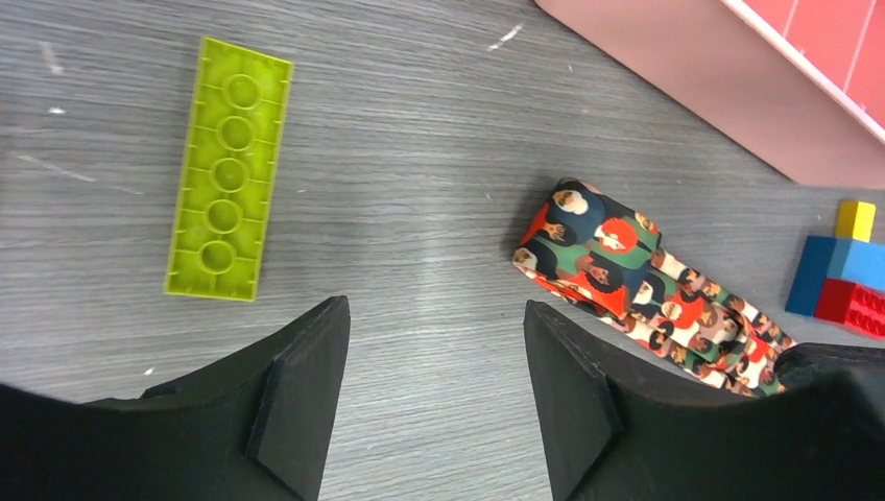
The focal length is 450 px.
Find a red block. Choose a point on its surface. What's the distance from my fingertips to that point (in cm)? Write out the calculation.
Where the fingertips would meet: pixel (432, 306), depth ≈ 14.9 cm
Red block: pixel (853, 303), depth ≈ 32.1 cm
Ahead = object depth − fingertip depth = 32.1 − 14.9 = 17.2 cm
Right of the fingertips ≈ 29.8 cm
Down from the fingertips ≈ 1.9 cm
Distance = √(ahead² + right² + down²) = √(17.2² + 29.8² + 1.9²) = 34.5 cm
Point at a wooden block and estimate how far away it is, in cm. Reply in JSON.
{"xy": [856, 211], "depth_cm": 35.8}
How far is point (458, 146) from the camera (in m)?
0.223
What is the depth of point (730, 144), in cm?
30.4
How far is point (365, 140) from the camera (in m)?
0.204
